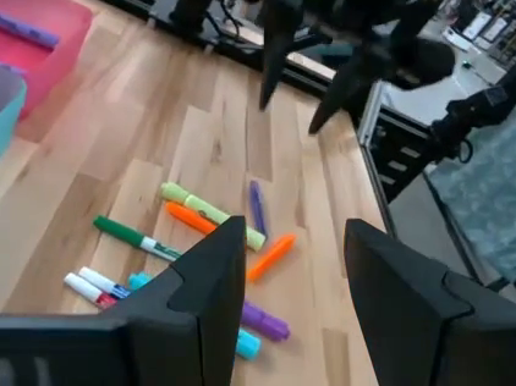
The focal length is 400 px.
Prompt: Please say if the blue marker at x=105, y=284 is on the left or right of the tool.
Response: Left.

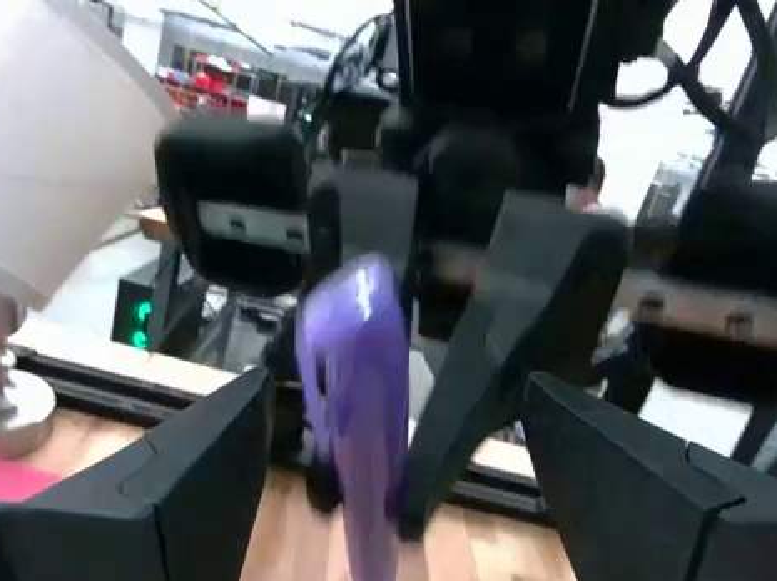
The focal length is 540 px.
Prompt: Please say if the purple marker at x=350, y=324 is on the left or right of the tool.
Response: Left.

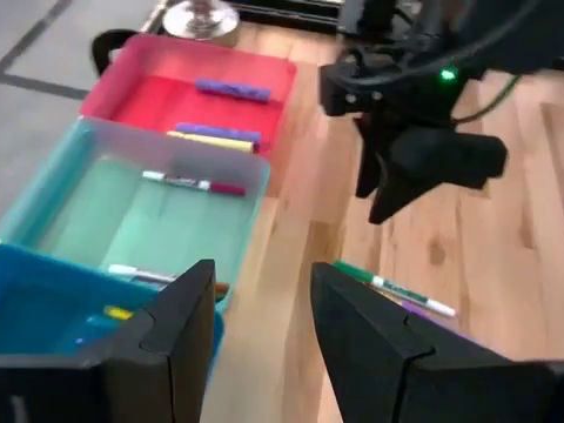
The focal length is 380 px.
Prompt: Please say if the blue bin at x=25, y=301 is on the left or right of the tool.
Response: Left.

